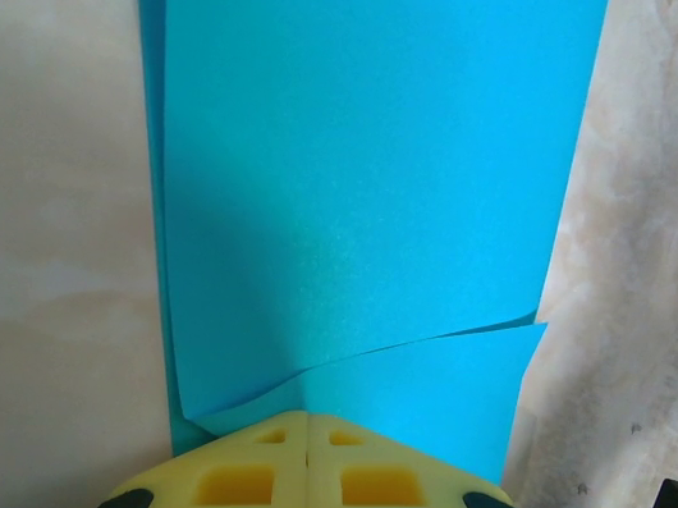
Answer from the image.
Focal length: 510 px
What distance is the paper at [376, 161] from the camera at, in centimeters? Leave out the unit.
9.3

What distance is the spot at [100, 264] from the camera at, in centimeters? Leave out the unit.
6.4

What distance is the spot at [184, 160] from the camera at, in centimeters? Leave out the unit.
6.8

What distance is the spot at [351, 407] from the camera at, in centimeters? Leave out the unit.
10.3

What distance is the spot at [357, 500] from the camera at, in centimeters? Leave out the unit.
7.3

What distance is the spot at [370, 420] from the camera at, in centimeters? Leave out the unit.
10.8

